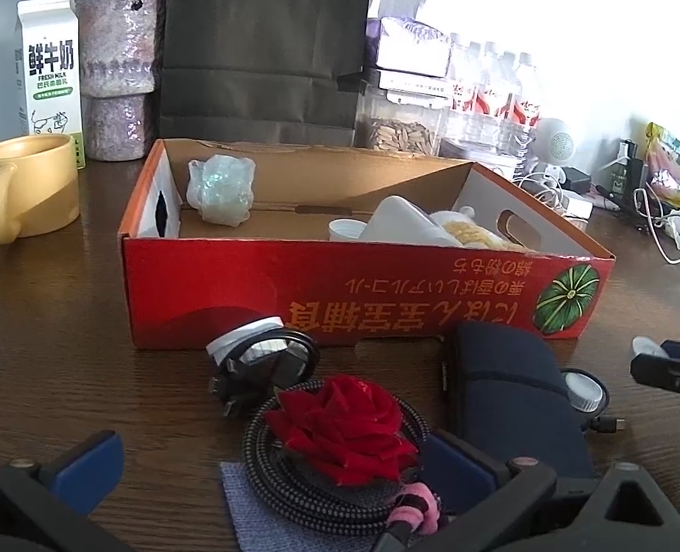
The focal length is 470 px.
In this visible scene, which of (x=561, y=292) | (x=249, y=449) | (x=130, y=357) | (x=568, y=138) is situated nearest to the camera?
(x=249, y=449)

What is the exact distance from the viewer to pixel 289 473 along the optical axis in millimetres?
177

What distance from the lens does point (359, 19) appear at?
0.53 meters

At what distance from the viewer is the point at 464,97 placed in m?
0.67

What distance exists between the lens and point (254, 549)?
6.01 inches

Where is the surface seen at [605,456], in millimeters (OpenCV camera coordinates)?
(159, 99, 230)

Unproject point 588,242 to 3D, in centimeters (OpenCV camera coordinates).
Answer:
(19.6, -3.0, 33.3)

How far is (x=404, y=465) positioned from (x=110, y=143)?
56.7 centimetres

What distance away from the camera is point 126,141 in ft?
1.87

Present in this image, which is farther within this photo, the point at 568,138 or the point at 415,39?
the point at 568,138

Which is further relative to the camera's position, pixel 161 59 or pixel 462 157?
pixel 462 157

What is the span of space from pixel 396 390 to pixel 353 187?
267 millimetres

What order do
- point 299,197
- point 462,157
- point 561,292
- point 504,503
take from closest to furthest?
point 504,503
point 561,292
point 299,197
point 462,157

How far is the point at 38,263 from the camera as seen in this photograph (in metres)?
0.32

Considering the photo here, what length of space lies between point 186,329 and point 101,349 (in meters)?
0.05

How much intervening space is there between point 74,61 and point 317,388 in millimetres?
503

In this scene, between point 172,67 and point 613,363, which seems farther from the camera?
point 172,67

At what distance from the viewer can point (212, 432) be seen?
0.21 meters

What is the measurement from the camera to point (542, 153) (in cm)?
73.2

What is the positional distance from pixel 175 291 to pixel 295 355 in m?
0.07

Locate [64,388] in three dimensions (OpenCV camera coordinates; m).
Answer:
(-0.143, 0.057, 0.212)

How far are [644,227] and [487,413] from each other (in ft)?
2.34

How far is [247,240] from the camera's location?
0.23 m
